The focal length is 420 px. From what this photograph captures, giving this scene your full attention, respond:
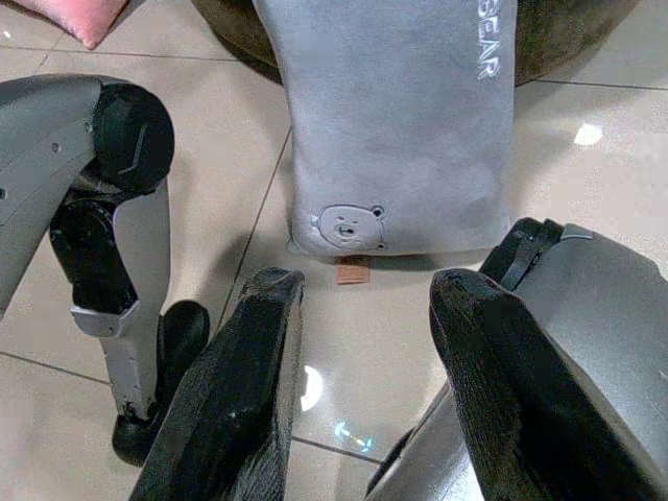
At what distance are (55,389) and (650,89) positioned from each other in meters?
0.923

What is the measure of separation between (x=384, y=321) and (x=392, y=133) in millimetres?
235

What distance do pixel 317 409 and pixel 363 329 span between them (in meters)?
0.109

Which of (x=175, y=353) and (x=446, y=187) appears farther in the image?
(x=175, y=353)

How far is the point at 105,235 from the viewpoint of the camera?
344mm

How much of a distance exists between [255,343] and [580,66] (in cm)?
75.6

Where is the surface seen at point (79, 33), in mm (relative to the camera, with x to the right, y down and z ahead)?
(-510, -429, 850)

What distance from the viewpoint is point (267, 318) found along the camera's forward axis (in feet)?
0.235

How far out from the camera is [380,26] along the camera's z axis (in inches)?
13.10

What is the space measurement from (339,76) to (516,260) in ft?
0.780

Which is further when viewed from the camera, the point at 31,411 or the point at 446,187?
the point at 31,411

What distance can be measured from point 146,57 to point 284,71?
55.2 cm

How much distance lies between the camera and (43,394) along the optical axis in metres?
0.553

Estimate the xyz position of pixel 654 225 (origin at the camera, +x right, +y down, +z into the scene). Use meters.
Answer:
(0.399, -0.025, 0.518)

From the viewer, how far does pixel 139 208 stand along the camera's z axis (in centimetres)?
36.8

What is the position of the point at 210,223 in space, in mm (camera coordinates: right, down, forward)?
(-182, -33, 630)

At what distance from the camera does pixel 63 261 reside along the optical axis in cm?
36.1

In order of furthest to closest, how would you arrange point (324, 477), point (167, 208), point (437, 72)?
point (324, 477) > point (167, 208) > point (437, 72)

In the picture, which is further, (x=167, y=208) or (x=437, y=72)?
(x=167, y=208)

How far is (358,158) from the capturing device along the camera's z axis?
415 mm

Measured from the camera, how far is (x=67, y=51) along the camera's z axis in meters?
0.861

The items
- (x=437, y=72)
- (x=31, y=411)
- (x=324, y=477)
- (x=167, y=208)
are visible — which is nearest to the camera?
(x=437, y=72)

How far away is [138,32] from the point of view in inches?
33.38
